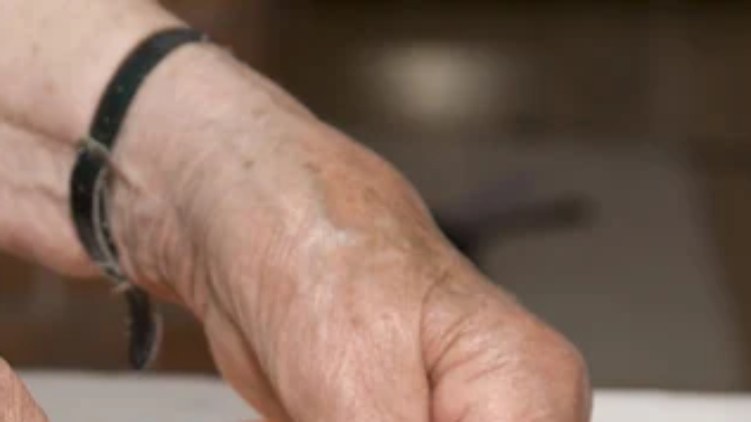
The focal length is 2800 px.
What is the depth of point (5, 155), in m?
0.583
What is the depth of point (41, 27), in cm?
56.1
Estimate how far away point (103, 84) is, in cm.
55.6
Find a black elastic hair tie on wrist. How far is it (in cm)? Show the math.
Location: (100, 178)
Edges: (131, 366), (138, 43)
Size in the image = √((138 − 131)² + (366 − 43)²) = 323 px
Real size ≈ 6.5 cm
Depth = focal length × real size ÷ size in the image = 2800 × 6.5 ÷ 323 = 56.3 cm
